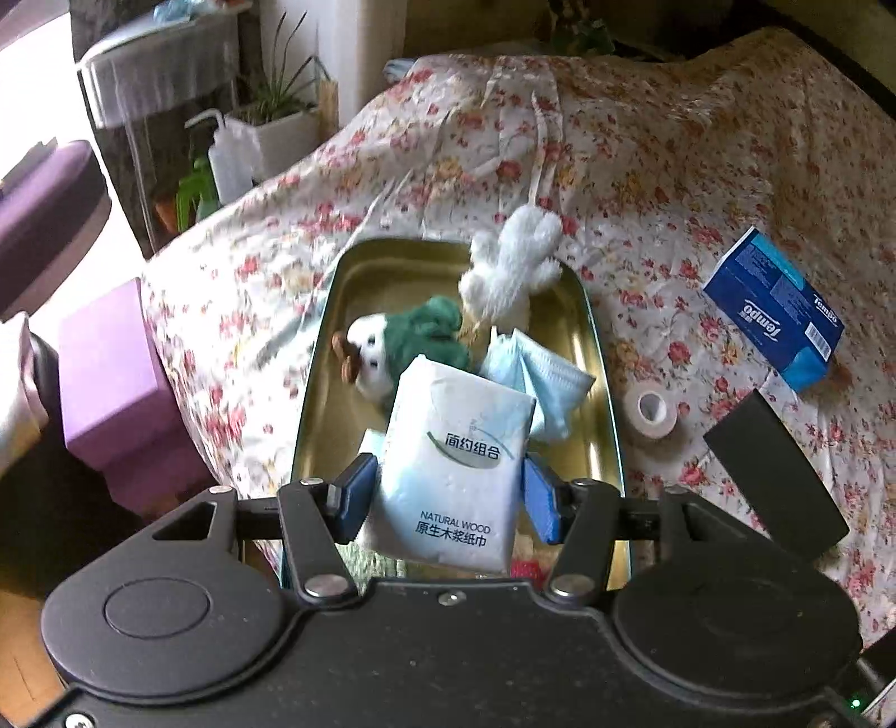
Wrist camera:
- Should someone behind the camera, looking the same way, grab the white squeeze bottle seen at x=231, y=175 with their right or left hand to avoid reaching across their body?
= left
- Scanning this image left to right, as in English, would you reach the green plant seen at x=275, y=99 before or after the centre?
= before
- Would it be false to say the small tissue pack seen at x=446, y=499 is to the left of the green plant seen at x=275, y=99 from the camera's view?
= yes
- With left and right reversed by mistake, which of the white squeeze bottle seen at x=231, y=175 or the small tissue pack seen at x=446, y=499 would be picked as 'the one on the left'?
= the small tissue pack
